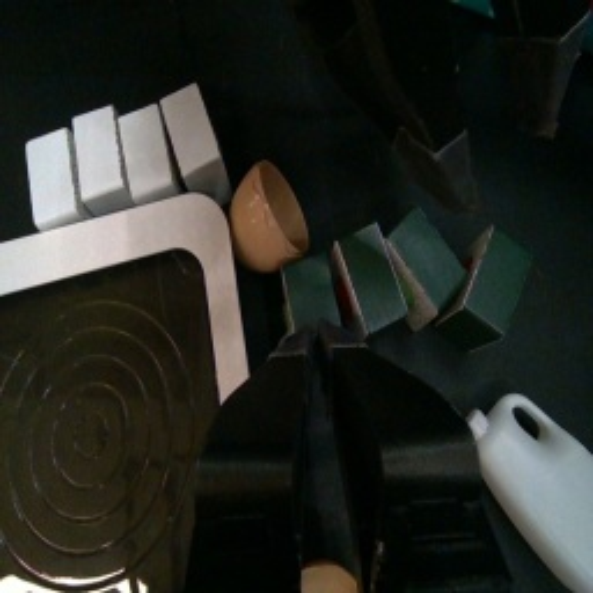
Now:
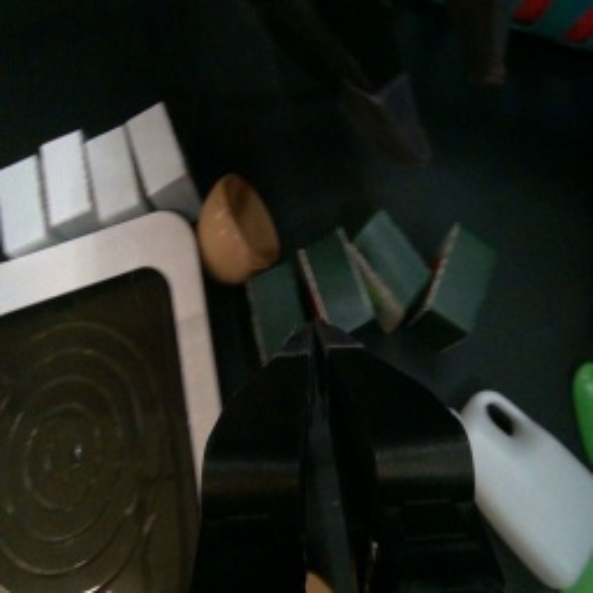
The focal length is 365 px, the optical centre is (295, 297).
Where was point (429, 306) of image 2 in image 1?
[462, 306]
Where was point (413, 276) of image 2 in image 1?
[447, 275]
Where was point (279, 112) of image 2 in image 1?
[309, 102]
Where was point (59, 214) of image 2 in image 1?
[89, 189]
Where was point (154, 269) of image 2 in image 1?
[186, 252]
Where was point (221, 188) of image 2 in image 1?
[254, 175]
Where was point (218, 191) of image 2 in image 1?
[252, 177]
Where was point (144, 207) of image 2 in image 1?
[177, 188]
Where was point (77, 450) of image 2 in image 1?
[106, 430]
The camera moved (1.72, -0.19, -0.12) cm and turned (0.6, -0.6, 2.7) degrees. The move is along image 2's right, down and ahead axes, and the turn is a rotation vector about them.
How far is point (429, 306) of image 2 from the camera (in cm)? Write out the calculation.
In image 1: (462, 306)
Lens distortion: small
Corrected for the turn = (462, 306) rotated by (-0.6, 0.6, -2.7) degrees = (467, 302)
Shift in x = 467 − 429 = 38 px
Pixels from centre = 467 − 295 = 172 px
Depth = (focal length × move right − pixels from centre × move ahead) ÷ shift = (365 × 1.72 − 172 × (-0.12)) ÷ 38 = (627.8 − (-20.64)) ÷ 38 = 648.44 ÷ 38 = 17.1 cm
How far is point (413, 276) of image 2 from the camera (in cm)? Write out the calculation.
In image 1: (447, 275)
Lens distortion: small
Corrected for the turn = (447, 275) rotated by (-0.6, 0.6, -2.7) degrees = (450, 271)
Shift in x = 450 − 413 = 37 px
Pixels from centre = 450 − 295 = 155 px
Depth = (focal length × move right − pixels from centre × move ahead) ÷ shift = (365 × 1.72 − 155 × (-0.12)) ÷ 37 = (627.8 − (-18.6)) ÷ 37 = 646.4 ÷ 37 = 17.5 cm
